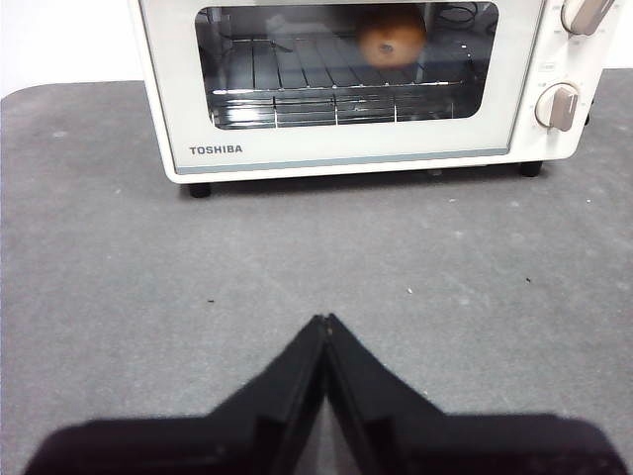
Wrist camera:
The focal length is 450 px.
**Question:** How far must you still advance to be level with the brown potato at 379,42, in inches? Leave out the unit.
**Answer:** 10.5

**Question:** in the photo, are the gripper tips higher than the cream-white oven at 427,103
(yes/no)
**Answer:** no

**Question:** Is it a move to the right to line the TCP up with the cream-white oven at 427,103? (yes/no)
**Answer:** yes

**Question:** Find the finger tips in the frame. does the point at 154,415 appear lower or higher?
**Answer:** lower

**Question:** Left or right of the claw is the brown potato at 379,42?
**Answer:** right

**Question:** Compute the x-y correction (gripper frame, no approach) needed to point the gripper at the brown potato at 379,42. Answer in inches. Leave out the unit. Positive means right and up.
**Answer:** (1.6, 3.6)

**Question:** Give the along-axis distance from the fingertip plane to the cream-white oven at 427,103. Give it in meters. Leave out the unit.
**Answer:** 0.283

